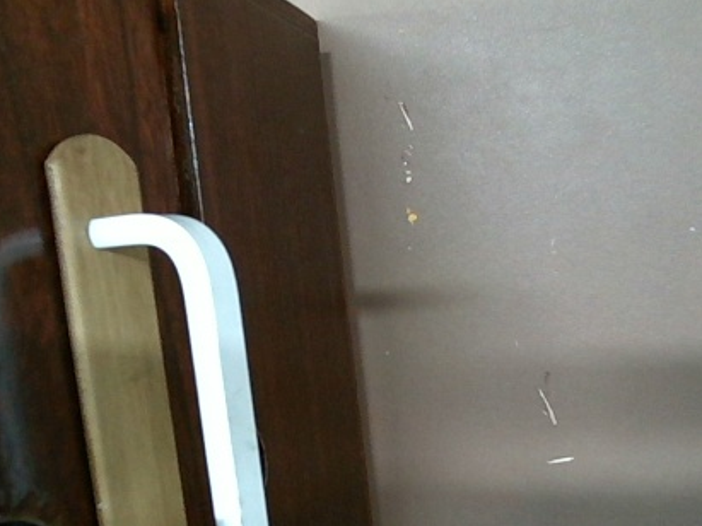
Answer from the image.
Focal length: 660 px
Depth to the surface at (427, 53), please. 28.9 cm or so.
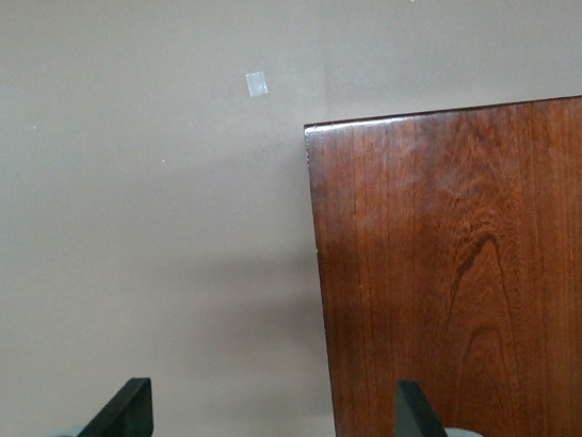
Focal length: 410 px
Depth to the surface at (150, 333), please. 61.8 cm or so.
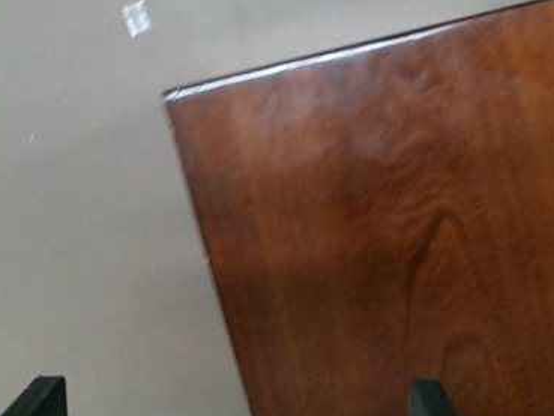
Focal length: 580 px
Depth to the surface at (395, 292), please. 38.6 cm or so.
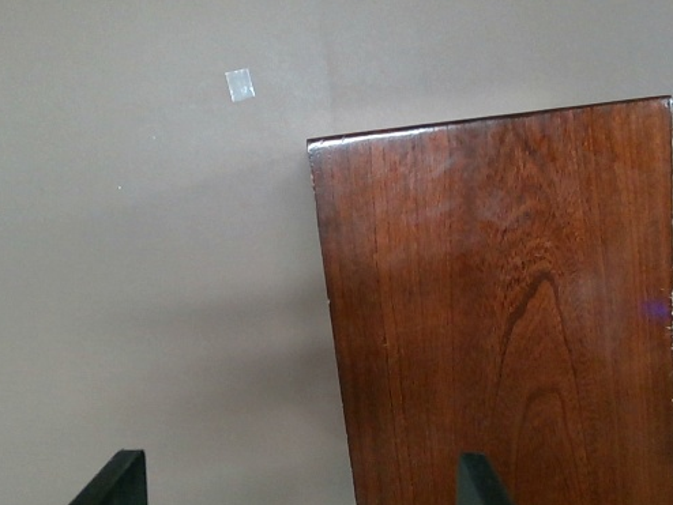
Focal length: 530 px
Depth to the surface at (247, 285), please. 58.0 cm or so.
